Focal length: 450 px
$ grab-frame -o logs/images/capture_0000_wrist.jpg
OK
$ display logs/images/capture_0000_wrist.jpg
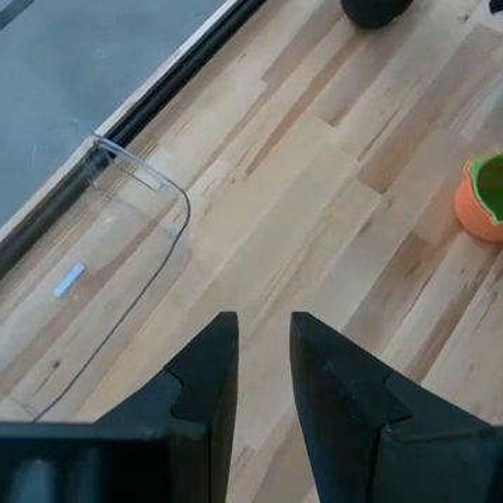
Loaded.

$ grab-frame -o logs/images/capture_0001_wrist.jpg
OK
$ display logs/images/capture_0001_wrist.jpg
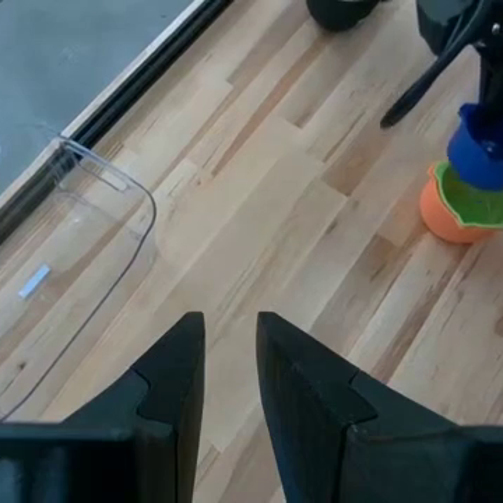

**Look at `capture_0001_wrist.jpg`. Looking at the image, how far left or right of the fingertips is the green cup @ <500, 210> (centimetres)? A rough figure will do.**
right 28

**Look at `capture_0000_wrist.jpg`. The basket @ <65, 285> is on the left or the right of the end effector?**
left

